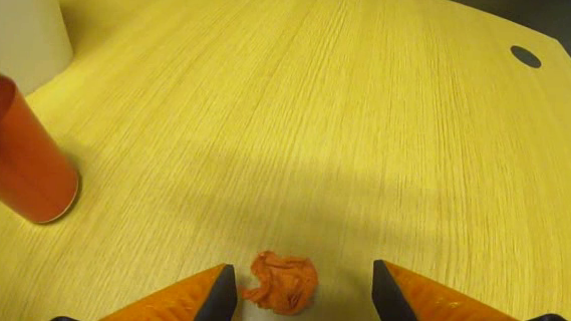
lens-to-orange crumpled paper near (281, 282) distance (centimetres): 16.7
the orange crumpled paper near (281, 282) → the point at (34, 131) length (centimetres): 17.6
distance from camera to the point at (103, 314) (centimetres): 15.4
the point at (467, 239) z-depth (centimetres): 19.3
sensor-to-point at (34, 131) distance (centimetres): 15.0
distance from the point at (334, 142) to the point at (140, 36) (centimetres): 25.3
